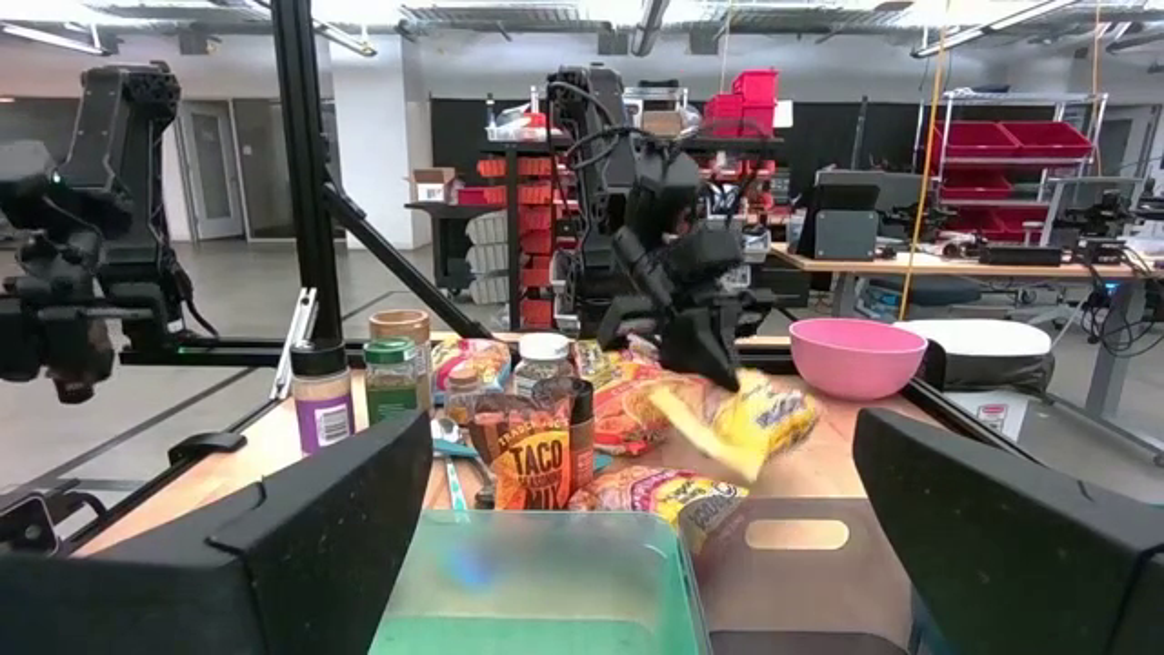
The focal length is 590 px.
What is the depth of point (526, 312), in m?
2.786
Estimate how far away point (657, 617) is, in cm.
33.8
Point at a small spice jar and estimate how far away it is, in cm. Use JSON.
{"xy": [390, 353], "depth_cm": 50.2}
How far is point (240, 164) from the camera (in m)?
5.308
